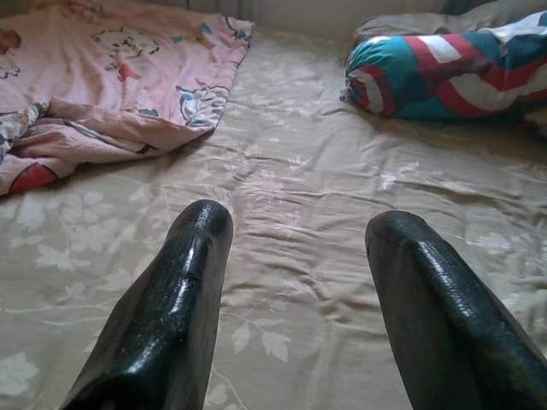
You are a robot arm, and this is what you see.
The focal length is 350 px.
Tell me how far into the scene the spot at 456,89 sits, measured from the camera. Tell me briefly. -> Somewhere near 830 millimetres.
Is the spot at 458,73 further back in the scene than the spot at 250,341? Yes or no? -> yes
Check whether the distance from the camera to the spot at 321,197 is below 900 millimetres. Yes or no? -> yes
